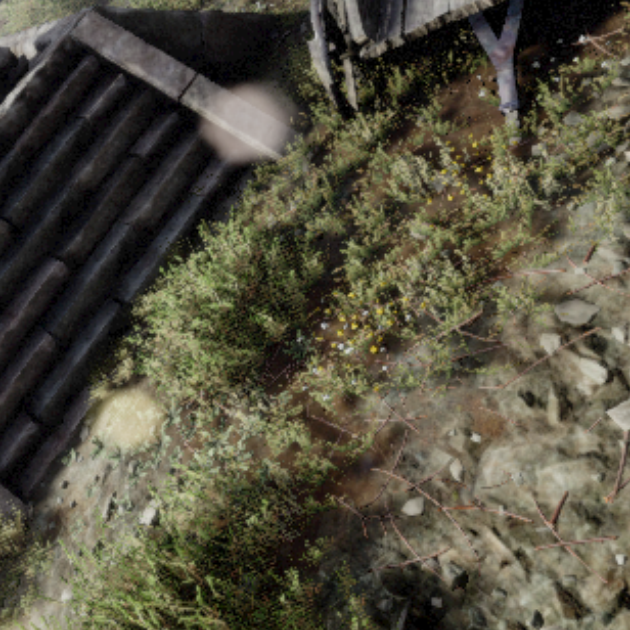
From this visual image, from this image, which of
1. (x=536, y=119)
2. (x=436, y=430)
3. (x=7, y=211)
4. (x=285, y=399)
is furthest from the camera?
(x=7, y=211)

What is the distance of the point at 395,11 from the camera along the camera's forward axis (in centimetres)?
455

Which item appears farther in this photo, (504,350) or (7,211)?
(7,211)

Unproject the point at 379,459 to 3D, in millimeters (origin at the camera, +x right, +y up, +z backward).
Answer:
(286, -718, -3454)

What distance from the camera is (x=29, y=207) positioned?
17.1ft

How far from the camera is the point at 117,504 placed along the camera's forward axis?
4214mm

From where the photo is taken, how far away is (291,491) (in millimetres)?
3572

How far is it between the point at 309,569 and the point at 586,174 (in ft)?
8.20

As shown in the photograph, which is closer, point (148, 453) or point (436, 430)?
point (436, 430)

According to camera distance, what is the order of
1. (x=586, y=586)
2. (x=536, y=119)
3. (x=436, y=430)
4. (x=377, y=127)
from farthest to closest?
(x=377, y=127) → (x=536, y=119) → (x=436, y=430) → (x=586, y=586)

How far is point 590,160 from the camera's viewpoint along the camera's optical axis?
3821mm

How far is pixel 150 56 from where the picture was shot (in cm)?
546

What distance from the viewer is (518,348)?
135 inches

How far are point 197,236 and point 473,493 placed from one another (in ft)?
10.2

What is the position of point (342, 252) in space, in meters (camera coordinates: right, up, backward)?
(0.13, 0.39, -4.17)

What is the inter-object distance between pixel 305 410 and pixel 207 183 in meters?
2.44

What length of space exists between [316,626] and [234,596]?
0.49 metres

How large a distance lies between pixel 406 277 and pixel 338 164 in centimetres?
125

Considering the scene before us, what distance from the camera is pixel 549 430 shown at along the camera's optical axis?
313 centimetres

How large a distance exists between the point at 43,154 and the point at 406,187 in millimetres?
3184

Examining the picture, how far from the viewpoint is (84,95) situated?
5.52m

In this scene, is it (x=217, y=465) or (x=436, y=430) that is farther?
(x=217, y=465)

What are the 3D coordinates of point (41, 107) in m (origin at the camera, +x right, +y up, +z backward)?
(-2.45, 1.87, -5.44)
